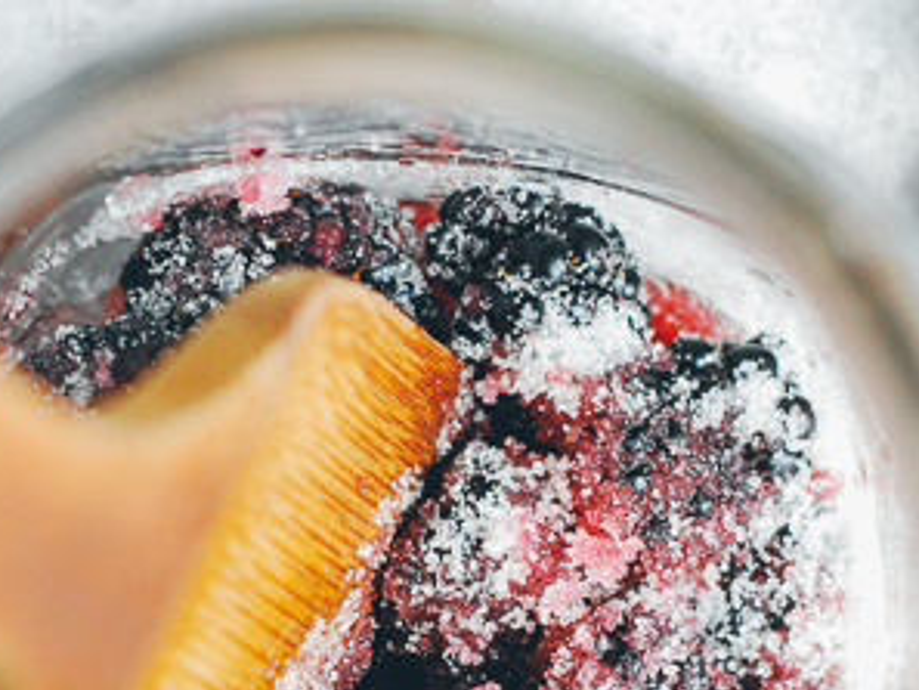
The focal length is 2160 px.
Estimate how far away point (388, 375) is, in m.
0.159
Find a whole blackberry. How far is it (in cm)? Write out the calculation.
Pixel: (267, 245)
Edge pixels: (125, 264), (416, 242)
Apparent size = √((416 − 125)² + (264 − 242)²) = 292 px
Actual size ≈ 2.3 cm
Depth = focal length × actual size / apparent size = 2160 × 2.3 / 292 = 17.0 cm
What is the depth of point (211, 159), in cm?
18.0
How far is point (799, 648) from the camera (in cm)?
16.9
